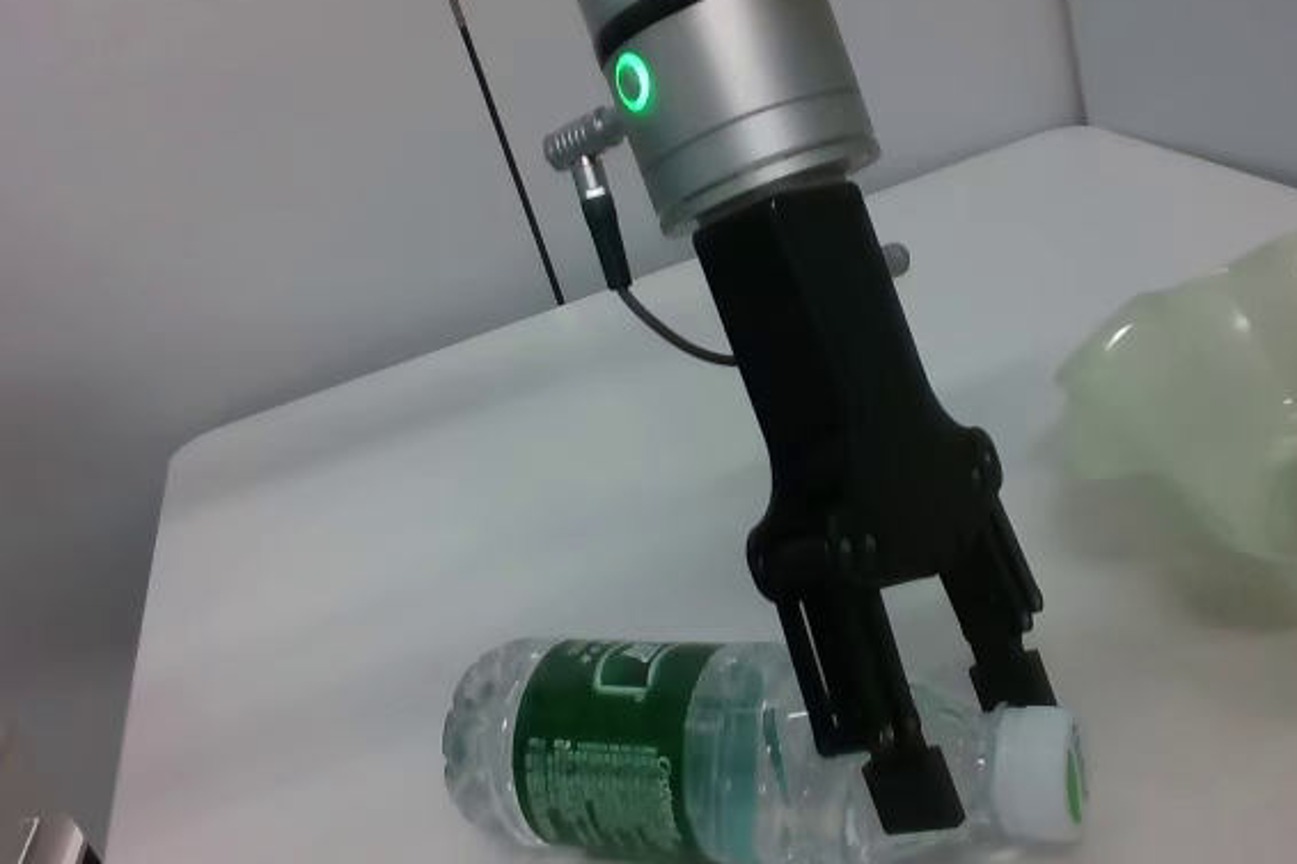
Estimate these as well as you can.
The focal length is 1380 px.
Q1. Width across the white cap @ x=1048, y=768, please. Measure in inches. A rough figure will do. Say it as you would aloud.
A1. One inch.

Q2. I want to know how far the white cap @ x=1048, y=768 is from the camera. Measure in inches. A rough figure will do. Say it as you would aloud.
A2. Thirteen inches.

